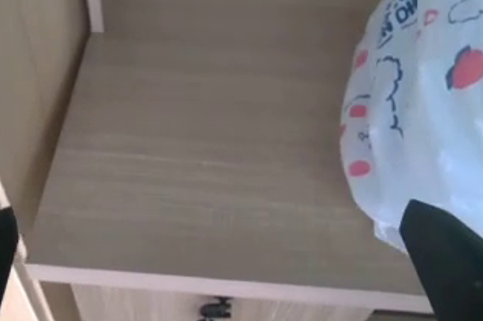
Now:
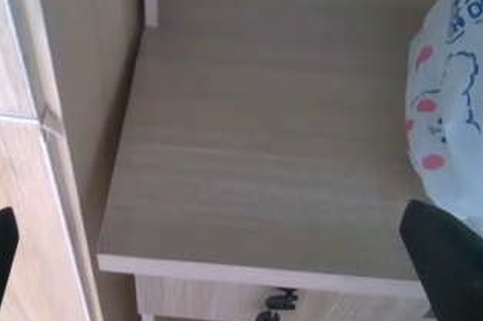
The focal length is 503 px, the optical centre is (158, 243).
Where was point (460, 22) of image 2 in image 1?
[389, 26]
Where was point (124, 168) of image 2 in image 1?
[58, 176]
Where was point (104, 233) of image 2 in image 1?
[34, 243]
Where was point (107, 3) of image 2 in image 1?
[38, 10]
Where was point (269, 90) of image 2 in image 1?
[211, 96]
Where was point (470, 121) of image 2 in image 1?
[394, 127]
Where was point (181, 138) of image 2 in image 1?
[118, 145]
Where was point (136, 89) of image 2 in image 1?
[77, 96]
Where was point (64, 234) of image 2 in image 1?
out of view
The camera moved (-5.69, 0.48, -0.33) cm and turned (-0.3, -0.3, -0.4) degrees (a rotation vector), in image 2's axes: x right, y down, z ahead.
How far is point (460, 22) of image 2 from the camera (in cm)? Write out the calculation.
Match in image 1: (389, 26)
Lens distortion: small
Without the rotation = (389, 26) rotated by (0.3, 0.3, 0.4) degrees = (394, 24)
Shift in x = 394 - 460 = -66 px
Pixels from centre = 394 - 158 = 236 px
Depth = (focal length · move right - pixels from centre · move ahead) / shift = (503 · (-5.69) - 236 · (-0.33)) / (-66) = (-2862.07 - (-77.88)) / (-66) = -2784.19 / (-66) = 42.2 cm
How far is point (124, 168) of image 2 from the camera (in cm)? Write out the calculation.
Match in image 1: (58, 176)
Lens distortion: small
Without the rotation = (58, 176) rotated by (0.3, 0.3, 0.4) degrees = (61, 173)
Shift in x = 61 - 124 = -63 px
Pixels from centre = 61 - 158 = -97 px
Depth = (focal length · move right - pixels from centre · move ahead) / shift = (503 · (-5.69) - (-97) · (-0.33)) / (-63) = (-2862.07 - 32.01) / (-63) = -2894.08 / (-63) = 45.9 cm
